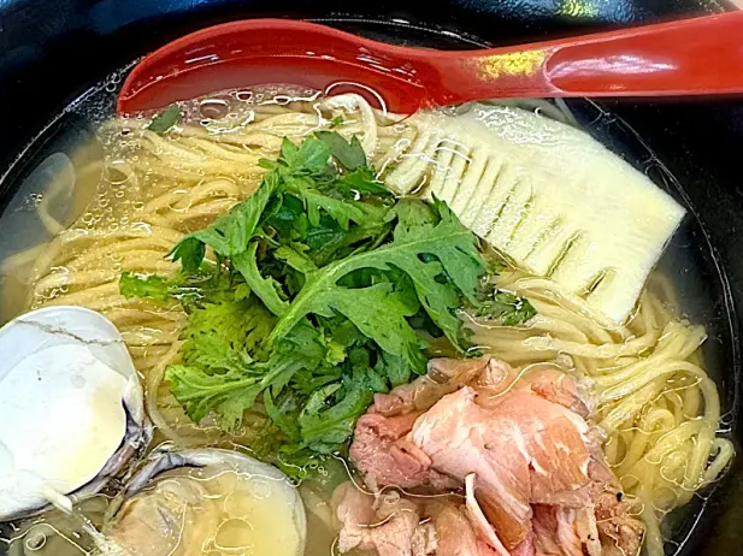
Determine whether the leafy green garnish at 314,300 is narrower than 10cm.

Yep.

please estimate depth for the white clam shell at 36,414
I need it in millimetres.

252mm.

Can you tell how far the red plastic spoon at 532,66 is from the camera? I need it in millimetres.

287mm.

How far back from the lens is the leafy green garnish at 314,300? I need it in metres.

0.259m.

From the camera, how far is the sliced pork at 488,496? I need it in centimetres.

25.8cm.

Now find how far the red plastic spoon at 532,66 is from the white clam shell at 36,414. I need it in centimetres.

13.2cm.

